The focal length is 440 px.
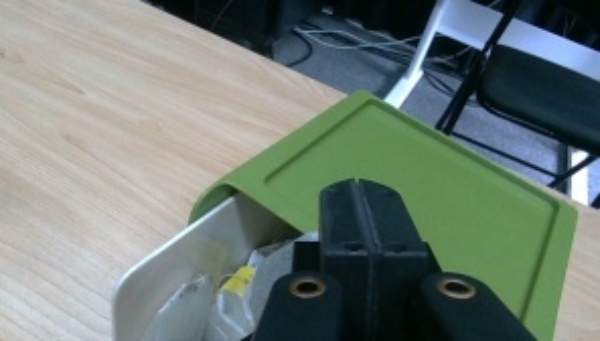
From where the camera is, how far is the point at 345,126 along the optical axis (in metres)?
0.240

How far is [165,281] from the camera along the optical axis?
177mm

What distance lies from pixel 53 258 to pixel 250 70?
12.09 inches

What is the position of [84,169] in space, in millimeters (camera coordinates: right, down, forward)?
(-167, 0, 345)

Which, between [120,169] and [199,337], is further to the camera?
[120,169]

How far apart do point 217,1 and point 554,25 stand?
132.4cm

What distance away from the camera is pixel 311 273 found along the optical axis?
0.075 meters

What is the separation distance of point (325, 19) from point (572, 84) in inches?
54.43

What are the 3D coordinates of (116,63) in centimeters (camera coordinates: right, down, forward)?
(-18.9, -10.9, 46.6)

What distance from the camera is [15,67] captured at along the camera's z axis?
0.424 metres

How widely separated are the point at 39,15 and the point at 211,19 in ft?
4.084

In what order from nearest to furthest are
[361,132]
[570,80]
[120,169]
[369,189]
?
[369,189] → [361,132] → [120,169] → [570,80]

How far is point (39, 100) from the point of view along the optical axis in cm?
39.5

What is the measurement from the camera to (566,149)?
1.797 meters

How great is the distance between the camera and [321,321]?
0.062 metres

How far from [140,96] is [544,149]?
1.773 meters

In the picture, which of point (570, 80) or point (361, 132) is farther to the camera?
point (570, 80)

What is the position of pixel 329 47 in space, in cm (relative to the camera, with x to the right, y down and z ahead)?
(13.7, -56.5, 207.6)

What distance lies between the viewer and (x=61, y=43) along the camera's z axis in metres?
0.471

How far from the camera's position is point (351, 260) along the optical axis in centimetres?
7.9

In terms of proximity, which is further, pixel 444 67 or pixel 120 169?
pixel 444 67

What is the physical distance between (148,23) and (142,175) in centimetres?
27.0

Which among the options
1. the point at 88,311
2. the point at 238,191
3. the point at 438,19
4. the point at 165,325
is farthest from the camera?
the point at 438,19
